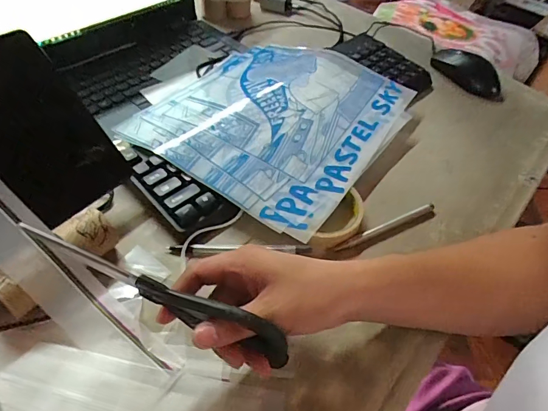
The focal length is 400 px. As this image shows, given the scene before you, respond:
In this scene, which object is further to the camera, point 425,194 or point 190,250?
point 425,194

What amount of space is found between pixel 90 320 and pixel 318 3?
2.173 feet

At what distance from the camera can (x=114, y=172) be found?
41.6cm

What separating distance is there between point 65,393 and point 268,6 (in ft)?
2.197

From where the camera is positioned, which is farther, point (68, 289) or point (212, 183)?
point (212, 183)

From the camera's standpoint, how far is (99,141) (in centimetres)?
40.0

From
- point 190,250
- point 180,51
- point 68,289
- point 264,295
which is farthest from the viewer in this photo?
point 180,51

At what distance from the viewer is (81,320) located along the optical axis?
325 millimetres

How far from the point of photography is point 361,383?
1.039ft

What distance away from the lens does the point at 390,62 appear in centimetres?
58.8

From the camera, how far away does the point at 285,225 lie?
396mm

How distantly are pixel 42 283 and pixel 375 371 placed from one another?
0.910ft

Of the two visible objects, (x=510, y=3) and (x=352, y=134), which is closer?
(x=352, y=134)

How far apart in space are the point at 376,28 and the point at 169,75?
1.253 feet

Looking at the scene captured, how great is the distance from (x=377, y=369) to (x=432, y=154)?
297 mm

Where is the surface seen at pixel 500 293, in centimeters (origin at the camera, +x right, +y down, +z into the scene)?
(17.7, 6.9, 31.3)

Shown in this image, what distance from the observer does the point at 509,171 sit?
509 mm

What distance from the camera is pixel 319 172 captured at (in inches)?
17.45

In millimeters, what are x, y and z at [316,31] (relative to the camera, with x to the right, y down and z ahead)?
(74, -305, 701)

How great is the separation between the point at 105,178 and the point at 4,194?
101mm

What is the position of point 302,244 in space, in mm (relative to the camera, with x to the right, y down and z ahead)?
(28, 38, 389)

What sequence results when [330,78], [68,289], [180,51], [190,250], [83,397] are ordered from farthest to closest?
[180,51], [330,78], [190,250], [68,289], [83,397]

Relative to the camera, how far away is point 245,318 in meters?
0.251
